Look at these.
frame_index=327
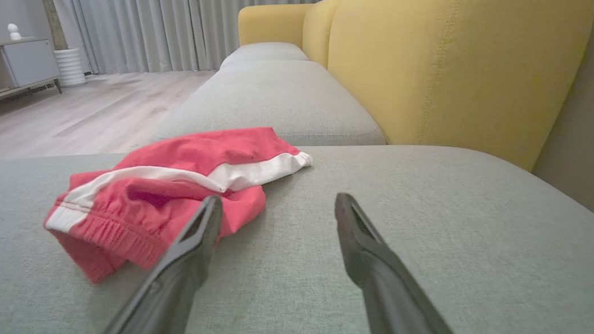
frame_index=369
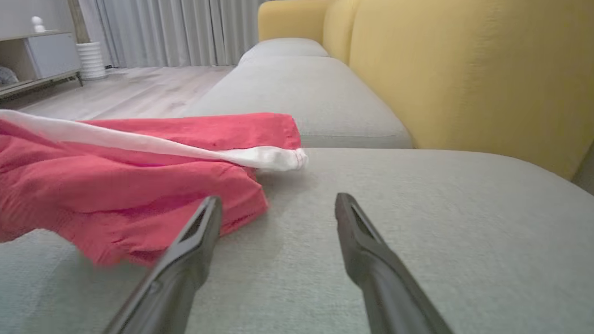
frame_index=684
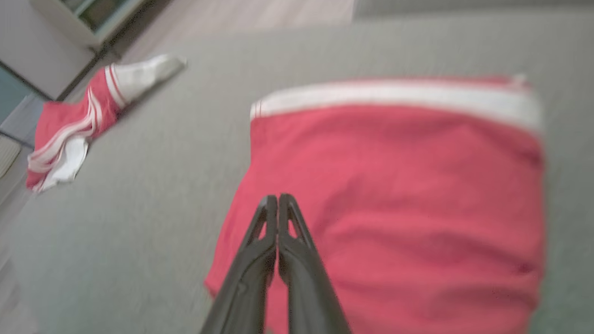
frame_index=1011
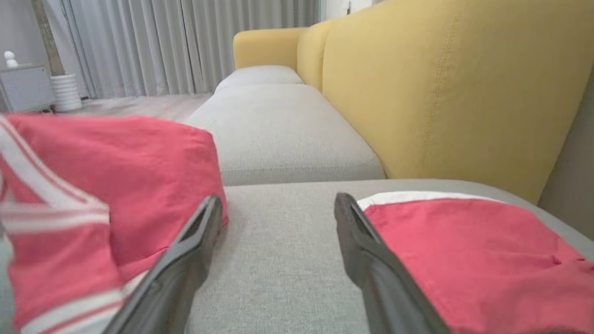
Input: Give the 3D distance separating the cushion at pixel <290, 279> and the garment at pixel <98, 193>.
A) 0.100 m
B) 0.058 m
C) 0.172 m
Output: C)
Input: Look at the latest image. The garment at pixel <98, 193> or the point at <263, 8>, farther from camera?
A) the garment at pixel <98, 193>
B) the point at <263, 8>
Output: B)
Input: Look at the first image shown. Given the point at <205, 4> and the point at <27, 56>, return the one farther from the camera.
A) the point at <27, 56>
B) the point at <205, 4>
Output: B)
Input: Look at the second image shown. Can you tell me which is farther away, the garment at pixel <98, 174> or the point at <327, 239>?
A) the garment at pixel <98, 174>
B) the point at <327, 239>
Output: B)
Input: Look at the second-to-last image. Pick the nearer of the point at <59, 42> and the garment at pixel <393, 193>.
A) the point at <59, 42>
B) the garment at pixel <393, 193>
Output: B)
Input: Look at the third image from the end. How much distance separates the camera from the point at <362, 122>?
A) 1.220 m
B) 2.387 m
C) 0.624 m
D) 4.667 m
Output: C)
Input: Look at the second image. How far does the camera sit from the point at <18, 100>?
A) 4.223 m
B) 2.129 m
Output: B)
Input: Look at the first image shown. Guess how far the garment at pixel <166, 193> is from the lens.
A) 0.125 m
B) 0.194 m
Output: B)
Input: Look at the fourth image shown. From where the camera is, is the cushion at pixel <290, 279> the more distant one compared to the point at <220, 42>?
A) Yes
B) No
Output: B)
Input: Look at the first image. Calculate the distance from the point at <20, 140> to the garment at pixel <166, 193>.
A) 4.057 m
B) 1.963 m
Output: B)
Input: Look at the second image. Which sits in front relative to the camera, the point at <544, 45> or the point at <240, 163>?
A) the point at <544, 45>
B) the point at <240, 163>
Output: B)
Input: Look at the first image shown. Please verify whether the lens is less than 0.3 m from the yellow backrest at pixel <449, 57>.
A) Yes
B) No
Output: B)
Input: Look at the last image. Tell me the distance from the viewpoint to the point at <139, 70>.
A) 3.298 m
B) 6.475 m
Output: A)
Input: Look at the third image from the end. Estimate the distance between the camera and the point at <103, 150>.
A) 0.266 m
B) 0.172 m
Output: B)
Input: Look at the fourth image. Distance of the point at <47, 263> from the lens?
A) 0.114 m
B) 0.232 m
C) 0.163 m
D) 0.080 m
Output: C)
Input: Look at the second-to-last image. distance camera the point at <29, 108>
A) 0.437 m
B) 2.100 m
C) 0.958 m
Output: B)
